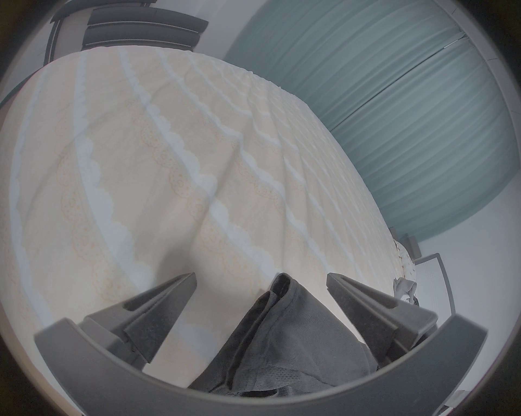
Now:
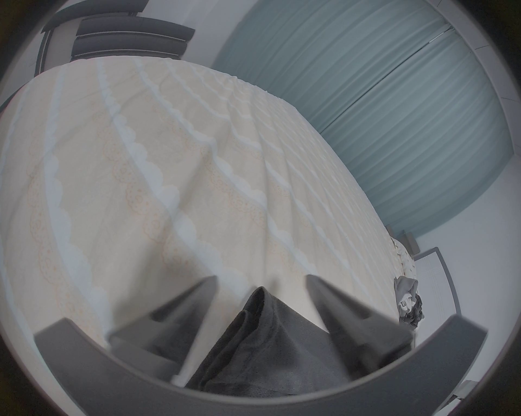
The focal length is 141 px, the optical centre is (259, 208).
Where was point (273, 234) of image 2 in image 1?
[291, 223]
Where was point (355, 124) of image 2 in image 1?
[366, 125]
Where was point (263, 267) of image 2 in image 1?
[284, 250]
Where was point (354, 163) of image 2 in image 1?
[362, 163]
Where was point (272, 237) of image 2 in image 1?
[290, 225]
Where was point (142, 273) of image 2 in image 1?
[186, 249]
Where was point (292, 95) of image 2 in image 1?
[304, 91]
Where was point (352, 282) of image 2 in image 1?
[355, 275]
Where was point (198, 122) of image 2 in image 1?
[224, 117]
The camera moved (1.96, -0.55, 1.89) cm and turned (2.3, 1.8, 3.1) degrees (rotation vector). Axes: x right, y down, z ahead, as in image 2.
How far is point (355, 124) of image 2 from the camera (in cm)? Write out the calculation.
Match in image 1: (366, 125)
Lens distortion: too large to triangulate
Depth ≈ 104.9 cm
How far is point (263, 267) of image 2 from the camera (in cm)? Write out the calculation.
Match in image 1: (284, 250)
Lens distortion: small
Without the rotation = (284, 250) rotated by (-2.3, -1.8, -3.1) degrees = (282, 255)
Parallax in x = 282 - 263 = 19 px
Pixels from centre = 282 - 259 = 23 px
Depth = (focal length · move right - pixels from centre · move ahead) / parallax = (141 · 1.96 - 23 · 1.89) / 19 = (276.36 - 43.47) / 19 = 232.89 / 19 = 12.3 cm
